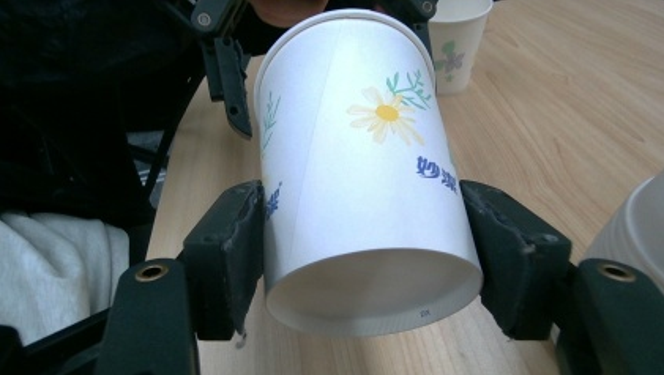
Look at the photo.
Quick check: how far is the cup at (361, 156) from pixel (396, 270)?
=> The segment joining the cup at (361, 156) and pixel (396, 270) has a length of 2.6 cm.
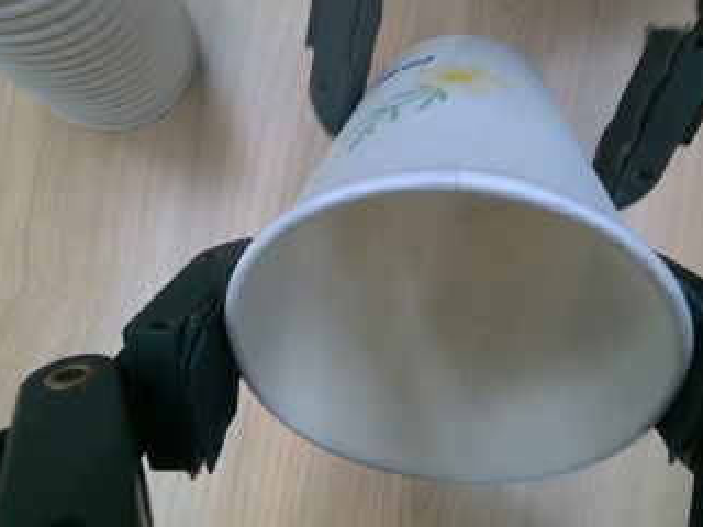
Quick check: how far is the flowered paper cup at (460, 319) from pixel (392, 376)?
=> The segment joining the flowered paper cup at (460, 319) and pixel (392, 376) has a length of 2.3 cm.
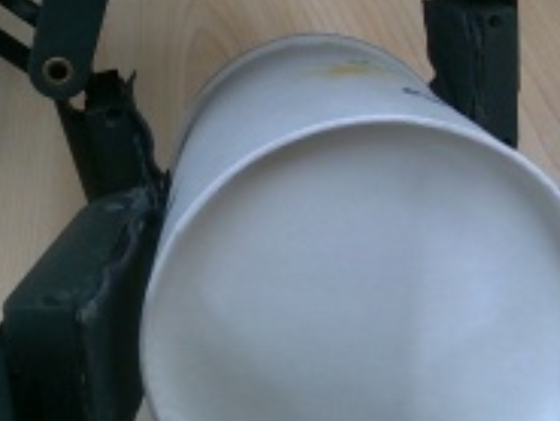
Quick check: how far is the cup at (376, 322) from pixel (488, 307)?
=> The segment joining the cup at (376, 322) and pixel (488, 307) has a length of 1.3 cm.
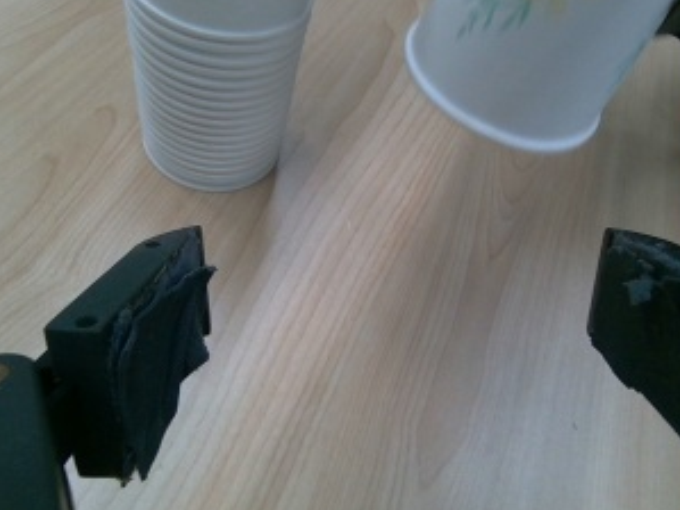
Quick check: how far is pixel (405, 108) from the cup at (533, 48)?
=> The segment joining pixel (405, 108) and the cup at (533, 48) has a length of 19.9 cm.
